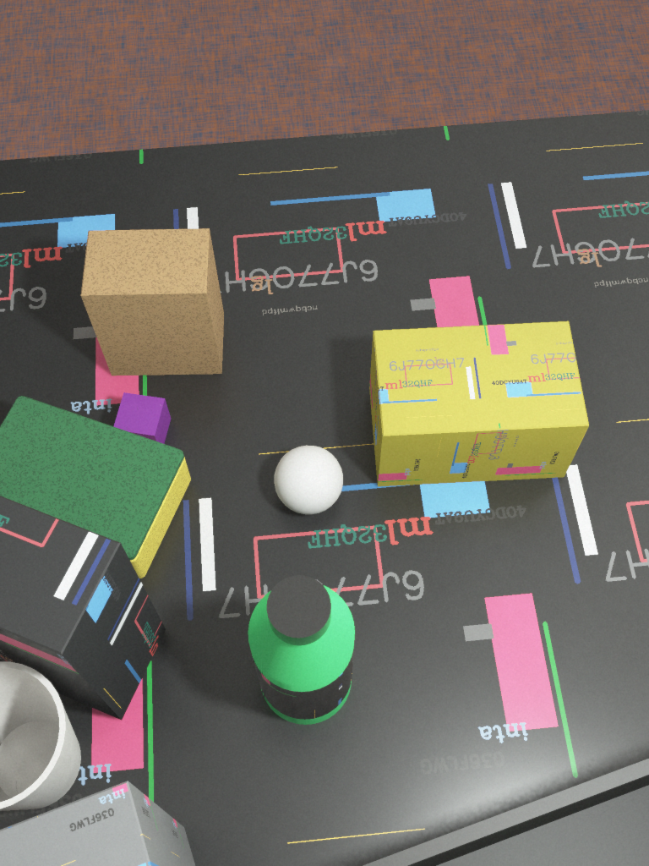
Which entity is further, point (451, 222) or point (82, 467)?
point (451, 222)

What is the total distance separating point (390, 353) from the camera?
60.5 centimetres

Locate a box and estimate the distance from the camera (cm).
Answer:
[475,403], 58.8 cm

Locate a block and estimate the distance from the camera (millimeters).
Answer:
(144,416), 638 millimeters

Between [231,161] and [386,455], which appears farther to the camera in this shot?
[231,161]

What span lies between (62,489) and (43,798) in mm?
176

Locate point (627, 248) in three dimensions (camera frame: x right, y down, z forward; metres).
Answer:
(0.220, -0.134, 0.729)

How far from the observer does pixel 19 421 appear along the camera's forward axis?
0.62 m

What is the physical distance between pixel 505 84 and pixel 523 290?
108.3 centimetres

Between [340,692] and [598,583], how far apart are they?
180mm

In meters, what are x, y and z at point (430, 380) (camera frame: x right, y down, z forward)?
(0.063, -0.031, 0.596)

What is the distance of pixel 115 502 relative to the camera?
59.7 centimetres

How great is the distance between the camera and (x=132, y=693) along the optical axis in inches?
22.79

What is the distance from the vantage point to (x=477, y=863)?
53.9 centimetres

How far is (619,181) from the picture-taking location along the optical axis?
757mm

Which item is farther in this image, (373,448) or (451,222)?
(451,222)

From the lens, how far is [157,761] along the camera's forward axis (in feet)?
1.86

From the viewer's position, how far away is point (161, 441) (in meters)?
0.65

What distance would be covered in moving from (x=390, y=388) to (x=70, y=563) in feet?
0.72
